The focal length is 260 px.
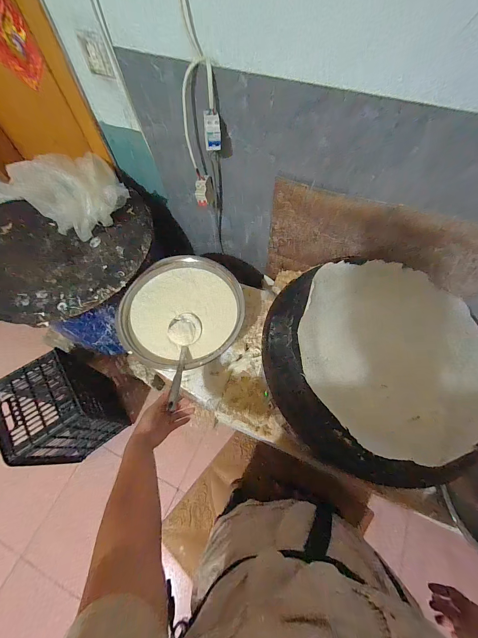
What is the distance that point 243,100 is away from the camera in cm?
62.0

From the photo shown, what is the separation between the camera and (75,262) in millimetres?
868

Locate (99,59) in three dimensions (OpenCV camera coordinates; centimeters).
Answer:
(-37.9, -70.3, 71.3)

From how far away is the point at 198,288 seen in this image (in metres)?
0.946

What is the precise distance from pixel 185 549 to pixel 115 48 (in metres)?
1.685

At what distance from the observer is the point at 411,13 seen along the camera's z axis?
46.4 cm

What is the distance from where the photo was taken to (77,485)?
1.248 meters

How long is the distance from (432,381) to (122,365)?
1379mm

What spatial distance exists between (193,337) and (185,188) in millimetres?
544

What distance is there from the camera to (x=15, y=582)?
3.543 feet

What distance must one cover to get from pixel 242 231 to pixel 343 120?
1.703 feet

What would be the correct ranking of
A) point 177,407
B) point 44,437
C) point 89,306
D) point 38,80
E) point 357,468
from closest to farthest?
point 357,468, point 177,407, point 89,306, point 44,437, point 38,80

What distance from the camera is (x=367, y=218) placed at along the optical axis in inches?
29.32

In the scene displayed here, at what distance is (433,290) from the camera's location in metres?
0.669

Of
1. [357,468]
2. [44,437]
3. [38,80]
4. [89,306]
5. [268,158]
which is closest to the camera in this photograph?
[357,468]

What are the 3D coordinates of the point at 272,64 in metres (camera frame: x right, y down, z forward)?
(0.079, -0.592, 0.613)

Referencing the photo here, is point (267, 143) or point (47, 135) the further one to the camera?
point (47, 135)

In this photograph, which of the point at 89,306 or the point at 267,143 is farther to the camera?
the point at 89,306

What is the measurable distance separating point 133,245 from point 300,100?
0.625 meters

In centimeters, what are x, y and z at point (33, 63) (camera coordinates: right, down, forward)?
(-79.0, -98.3, 101.5)

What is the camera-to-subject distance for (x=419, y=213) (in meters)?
0.671

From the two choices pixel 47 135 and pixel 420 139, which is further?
pixel 47 135

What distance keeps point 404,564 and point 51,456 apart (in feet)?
4.973
